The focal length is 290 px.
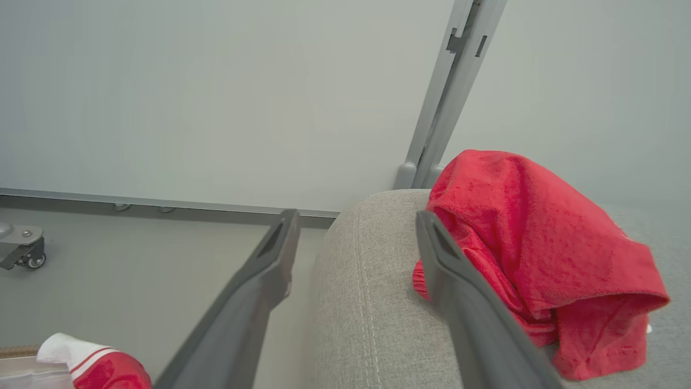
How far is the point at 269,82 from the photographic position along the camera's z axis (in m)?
0.520

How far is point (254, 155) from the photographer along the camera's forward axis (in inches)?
23.96

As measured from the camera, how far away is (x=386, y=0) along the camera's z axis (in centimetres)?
45.6

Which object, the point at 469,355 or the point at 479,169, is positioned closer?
the point at 469,355

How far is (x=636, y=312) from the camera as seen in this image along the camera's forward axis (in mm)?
152

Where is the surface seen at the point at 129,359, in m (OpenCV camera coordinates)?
(-0.256, 0.196, 0.336)

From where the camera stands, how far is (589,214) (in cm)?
18.1

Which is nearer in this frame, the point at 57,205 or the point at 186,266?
the point at 186,266

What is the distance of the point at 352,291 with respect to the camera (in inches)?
10.60

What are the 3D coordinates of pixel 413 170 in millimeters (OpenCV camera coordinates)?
(151, -54, 644)

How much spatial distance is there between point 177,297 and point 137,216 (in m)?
0.281

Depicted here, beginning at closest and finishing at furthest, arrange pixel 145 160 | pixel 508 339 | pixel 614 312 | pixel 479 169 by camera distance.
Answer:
pixel 508 339 < pixel 614 312 < pixel 479 169 < pixel 145 160

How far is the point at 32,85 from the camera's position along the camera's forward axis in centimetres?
48.6

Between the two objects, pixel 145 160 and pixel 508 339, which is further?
pixel 145 160

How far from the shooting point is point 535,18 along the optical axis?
482 millimetres

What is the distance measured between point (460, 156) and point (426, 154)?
360 millimetres

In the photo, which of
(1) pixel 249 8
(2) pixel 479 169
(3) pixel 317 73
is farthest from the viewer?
(3) pixel 317 73

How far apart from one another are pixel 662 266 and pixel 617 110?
0.470 metres

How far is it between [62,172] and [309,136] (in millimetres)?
531

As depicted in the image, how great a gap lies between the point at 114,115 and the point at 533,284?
68.2 centimetres

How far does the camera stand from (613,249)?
6.28 inches

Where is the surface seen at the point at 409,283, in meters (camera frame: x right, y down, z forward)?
(0.056, 0.077, 0.253)

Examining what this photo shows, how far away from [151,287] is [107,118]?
0.336 meters
